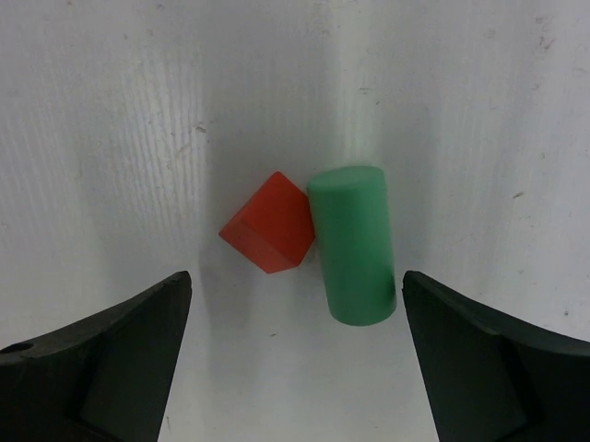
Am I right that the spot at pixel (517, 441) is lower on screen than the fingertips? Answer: yes
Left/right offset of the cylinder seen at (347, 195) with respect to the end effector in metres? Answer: right: 0.017
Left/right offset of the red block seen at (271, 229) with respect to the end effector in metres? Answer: left: 0.011
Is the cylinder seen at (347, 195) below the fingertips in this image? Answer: no
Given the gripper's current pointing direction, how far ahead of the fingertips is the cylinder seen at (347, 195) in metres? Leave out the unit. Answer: 0.007
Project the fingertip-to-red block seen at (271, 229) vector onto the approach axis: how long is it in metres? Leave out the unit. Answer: 0.008
